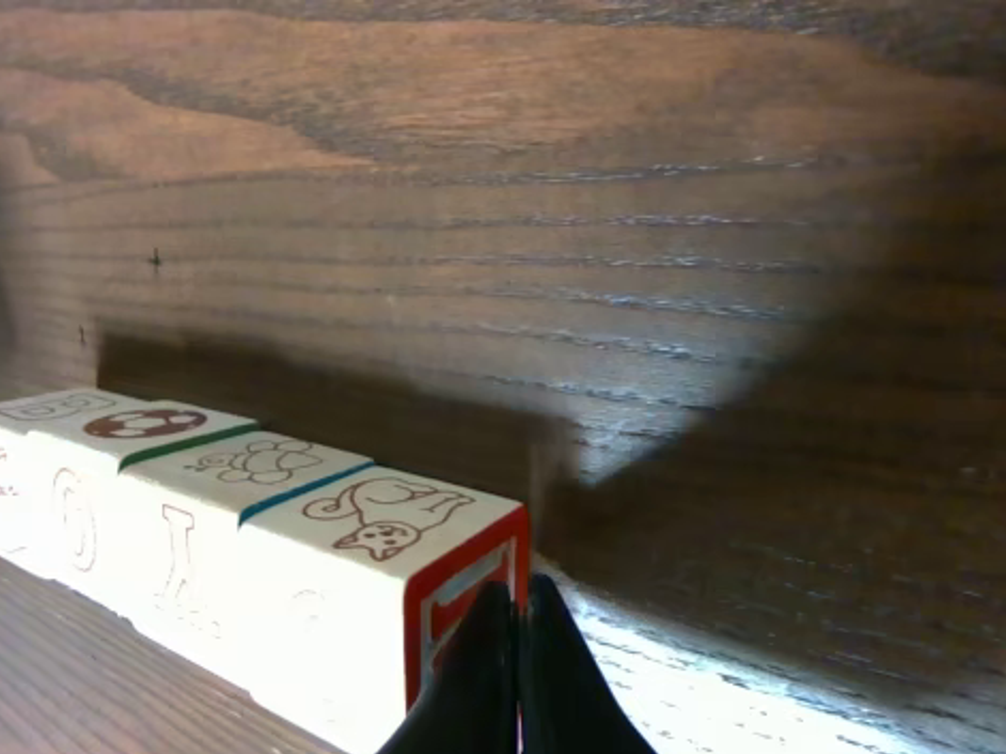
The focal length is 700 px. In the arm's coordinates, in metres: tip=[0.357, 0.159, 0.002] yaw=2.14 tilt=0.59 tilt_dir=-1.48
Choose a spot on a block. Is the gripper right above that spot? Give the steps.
Block: pixel (370, 556)
Spot straight below the gripper: (547, 597)
Offset right in the image ~ -0.012 m
Offset up in the image ~ 0.013 m
Image right, in the arm's axes = (cos(yaw), sin(yaw)) = (cos(2.14), sin(2.14)) = (-0.539, 0.842)
Image up, in the arm's axes = (-sin(yaw), cos(yaw)) = (-0.842, -0.539)
Move = offset right * image right + offset up * image up = -0.012 * (-0.539, 0.842) + 0.013 * (-0.842, -0.539) = (-0.004, -0.017) m
Target = tip + move = (0.357, 0.159) + (-0.004, -0.017) = (0.353, 0.142) m
Length of the move = sqrt((-0.004)**2 + (-0.017)**2) = 0.017 m
Lined up (within 0.02 m)? 0.017 < 0.02, so yes
